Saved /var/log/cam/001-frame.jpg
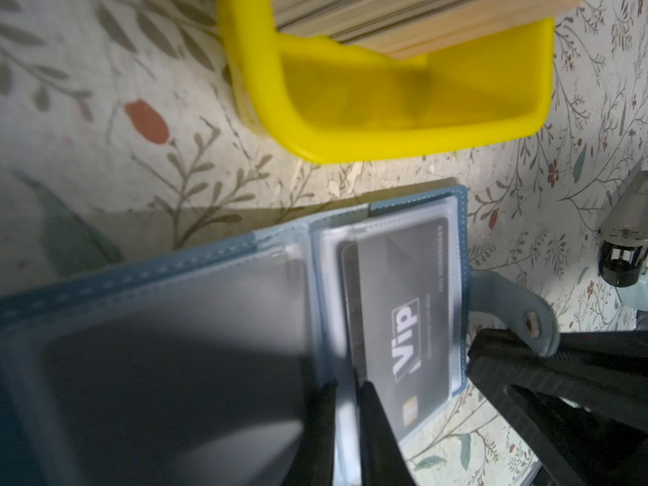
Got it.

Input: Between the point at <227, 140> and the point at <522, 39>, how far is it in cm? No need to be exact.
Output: about 9 cm
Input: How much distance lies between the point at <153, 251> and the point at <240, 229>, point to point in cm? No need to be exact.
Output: about 2 cm
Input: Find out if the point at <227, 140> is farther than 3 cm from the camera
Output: yep
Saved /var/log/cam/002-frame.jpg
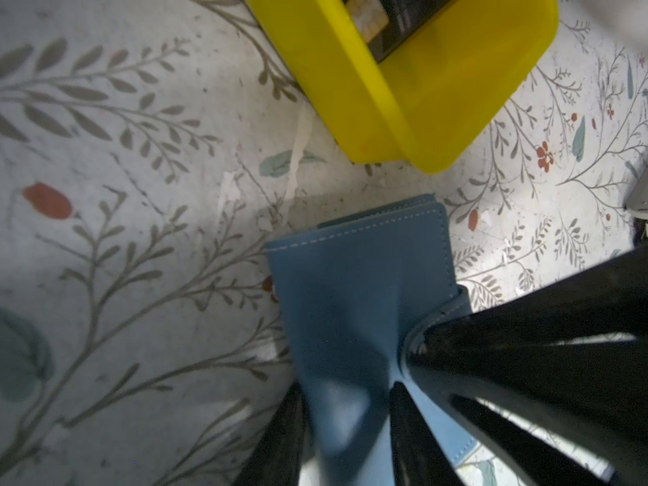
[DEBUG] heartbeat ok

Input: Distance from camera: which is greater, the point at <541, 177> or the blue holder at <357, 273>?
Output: the point at <541, 177>
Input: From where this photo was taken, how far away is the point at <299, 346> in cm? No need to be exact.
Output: about 8 cm
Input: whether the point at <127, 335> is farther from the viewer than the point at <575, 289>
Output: yep
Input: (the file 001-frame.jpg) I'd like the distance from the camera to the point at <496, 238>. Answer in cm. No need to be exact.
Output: about 15 cm
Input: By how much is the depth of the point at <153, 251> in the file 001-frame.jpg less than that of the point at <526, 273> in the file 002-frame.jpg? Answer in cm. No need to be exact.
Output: 9 cm
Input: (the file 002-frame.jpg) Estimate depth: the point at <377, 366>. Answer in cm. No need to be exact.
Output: about 9 cm
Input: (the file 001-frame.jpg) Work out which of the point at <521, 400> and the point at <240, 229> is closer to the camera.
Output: the point at <240, 229>
